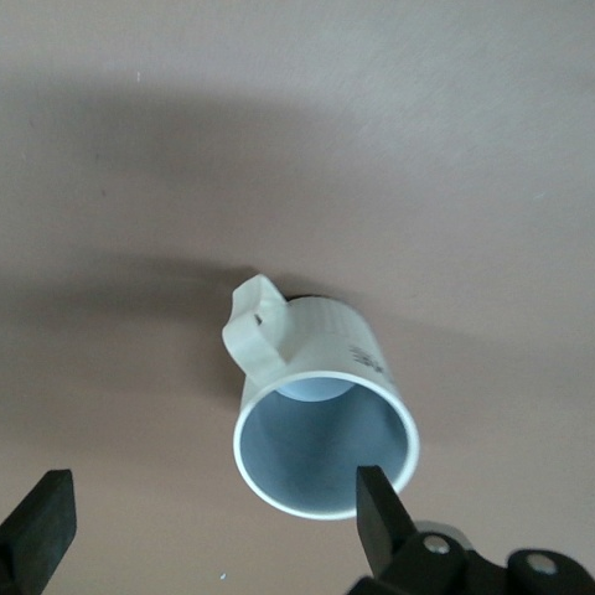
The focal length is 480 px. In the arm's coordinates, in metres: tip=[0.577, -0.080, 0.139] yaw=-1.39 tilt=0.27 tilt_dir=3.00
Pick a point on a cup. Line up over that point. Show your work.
Cup: at (324, 412)
Going straight down, the gripper lands at: (247, 314)
Offset right in the image: about 0.048 m
Offset up in the image: about -0.056 m
Image right, in the arm's axes = (cos(yaw), sin(yaw)) = (cos(-1.39), sin(-1.39)) = (0.180, -0.984)
Image up, in the arm's axes = (-sin(yaw), cos(yaw)) = (0.984, 0.180)
Move = offset right * image right + offset up * image up = 0.048 * (0.180, -0.984) + (-0.056) * (0.984, 0.180) = (-0.046, -0.057) m
Goal = tip + move = (0.577, -0.080) + (-0.046, -0.057) = (0.531, -0.137) m
Distance to move = sqrt((-0.046)^2 + (-0.057)^2) = 0.073 m
Lined up before moving (within 0.02 m)? 0.073 >= 0.02, so no
